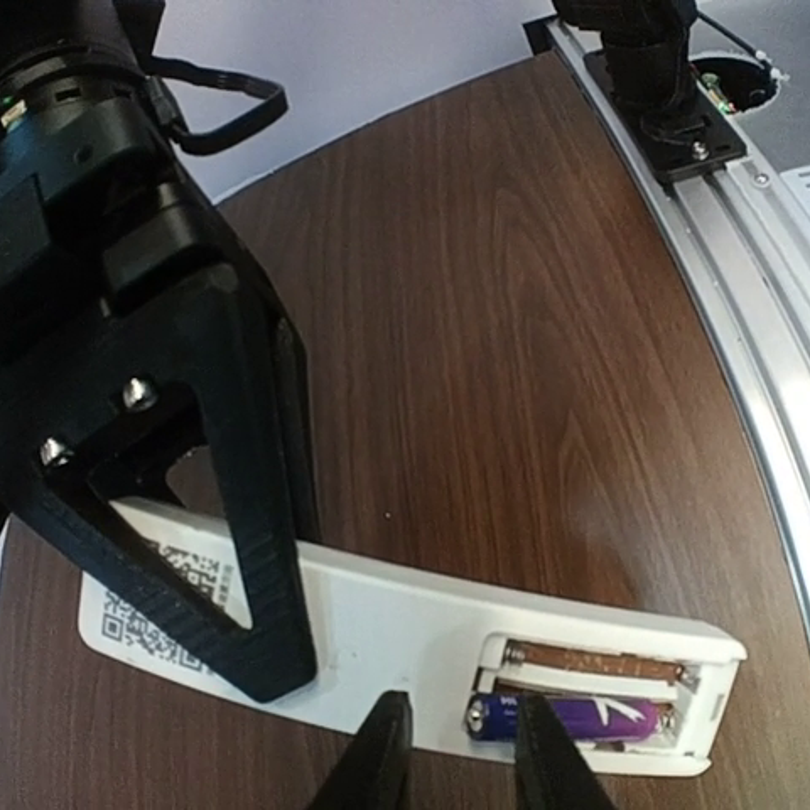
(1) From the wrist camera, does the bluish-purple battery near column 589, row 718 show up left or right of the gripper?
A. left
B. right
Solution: B
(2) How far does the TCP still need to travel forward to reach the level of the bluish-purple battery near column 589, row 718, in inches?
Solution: 0.3 in
